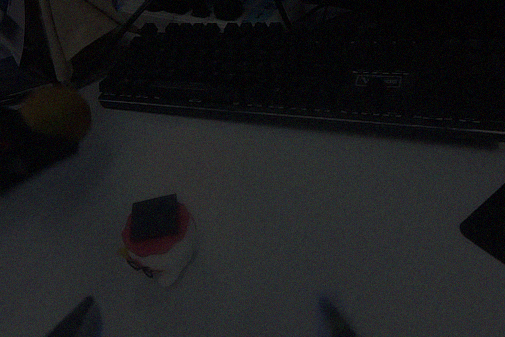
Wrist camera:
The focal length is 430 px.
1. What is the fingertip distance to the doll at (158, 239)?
It's 0.233 m.
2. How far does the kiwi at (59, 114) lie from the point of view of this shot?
Looks like 0.356 m.
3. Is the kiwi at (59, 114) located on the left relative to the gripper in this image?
Yes
